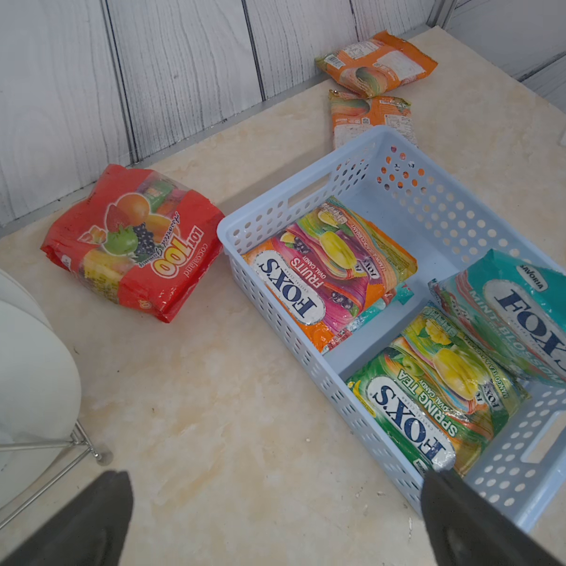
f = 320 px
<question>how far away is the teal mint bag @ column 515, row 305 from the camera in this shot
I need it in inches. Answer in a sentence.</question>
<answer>Seen from the camera, the teal mint bag @ column 515, row 305 lies at a depth of 9.3 inches.</answer>
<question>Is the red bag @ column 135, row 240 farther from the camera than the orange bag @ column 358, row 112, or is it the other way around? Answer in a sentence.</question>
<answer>Out of the red bag @ column 135, row 240 and the orange bag @ column 358, row 112, the one further from the camera is the orange bag.</answer>
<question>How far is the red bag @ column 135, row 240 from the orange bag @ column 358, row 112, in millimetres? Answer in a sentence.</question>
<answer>The direct distance between the red bag @ column 135, row 240 and the orange bag @ column 358, row 112 works out to 371 millimetres.</answer>
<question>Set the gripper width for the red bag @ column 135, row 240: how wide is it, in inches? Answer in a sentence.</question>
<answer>From the image, the width of the red bag @ column 135, row 240 is estimated at 5.9 inches.</answer>
